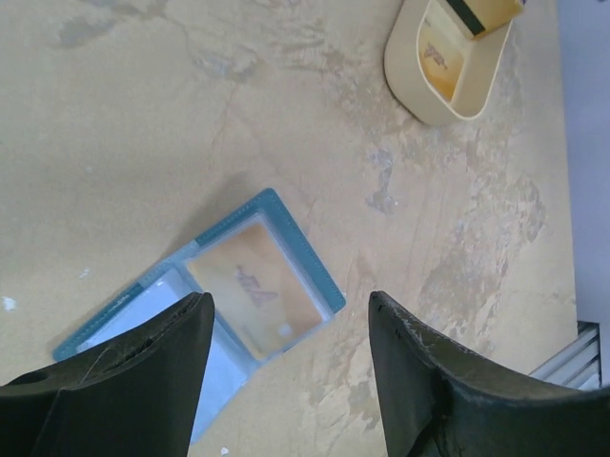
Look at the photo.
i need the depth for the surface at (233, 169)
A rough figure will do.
That's 28 cm.

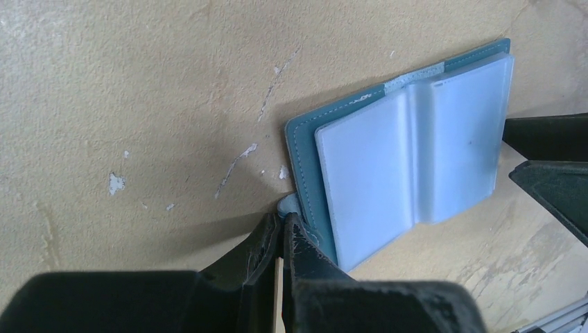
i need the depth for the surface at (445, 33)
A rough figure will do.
That's 16 cm.

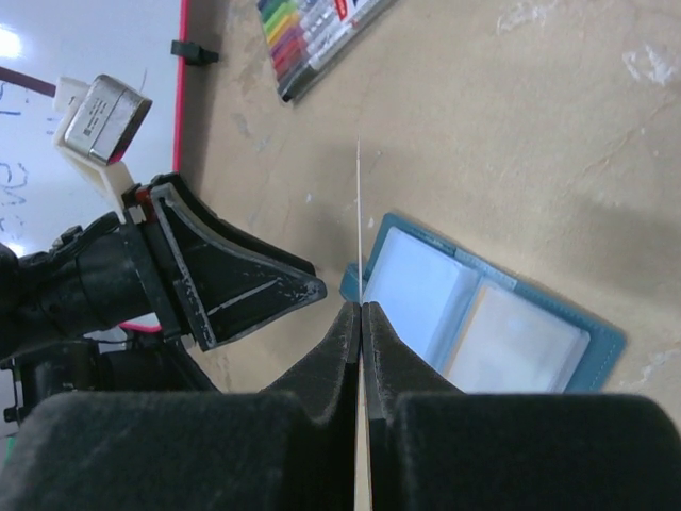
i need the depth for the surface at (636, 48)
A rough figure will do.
That's 20 cm.

